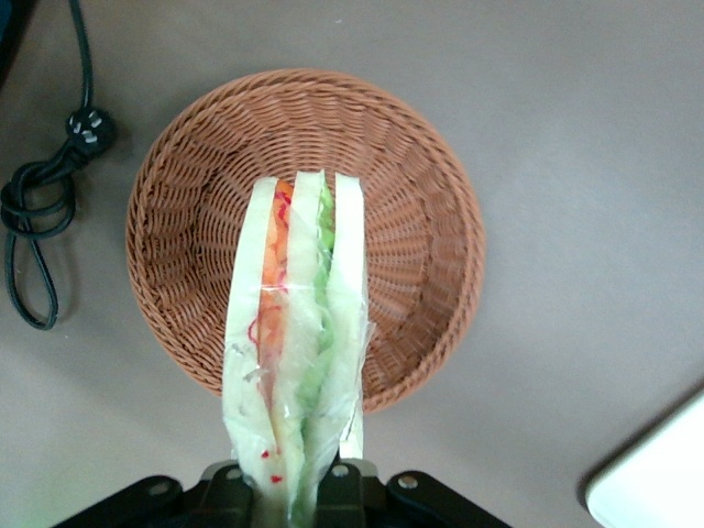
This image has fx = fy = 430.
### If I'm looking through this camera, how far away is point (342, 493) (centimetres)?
10.4 cm

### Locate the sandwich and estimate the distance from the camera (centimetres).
(299, 330), 14.1 cm

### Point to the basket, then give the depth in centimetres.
(417, 231), 37.7 cm

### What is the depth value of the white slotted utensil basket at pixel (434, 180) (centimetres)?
I'd need a view that shows the white slotted utensil basket, and this one doesn't.

